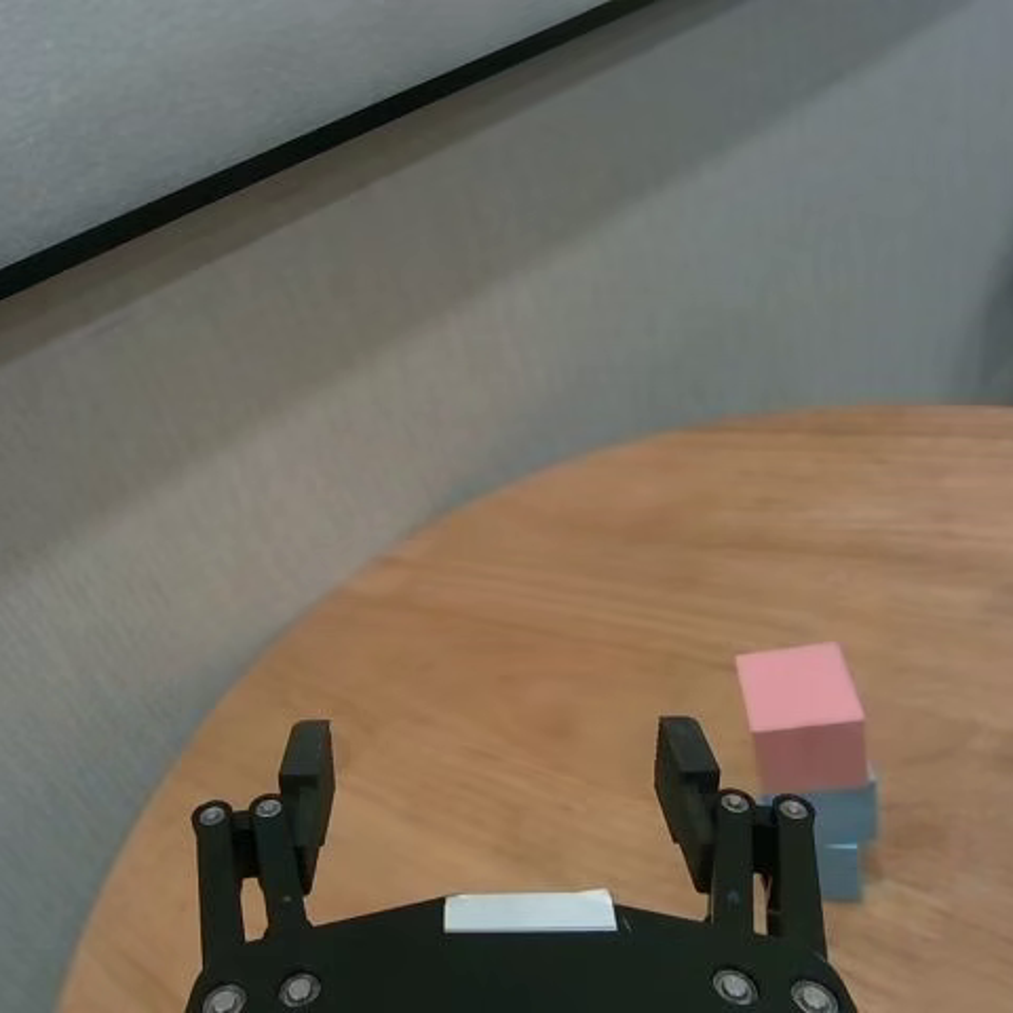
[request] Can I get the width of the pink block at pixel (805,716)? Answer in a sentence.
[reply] A grasp on the pink block at pixel (805,716) requires a jaw opening of about 3.0 cm.
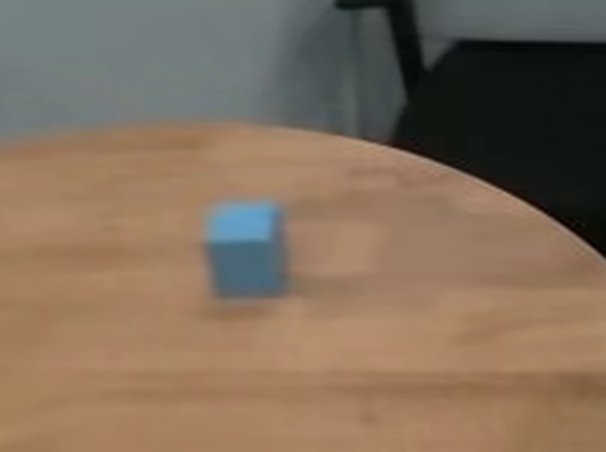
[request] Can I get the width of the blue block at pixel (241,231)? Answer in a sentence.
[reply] A grasp on the blue block at pixel (241,231) requires a jaw opening of about 3.4 cm.
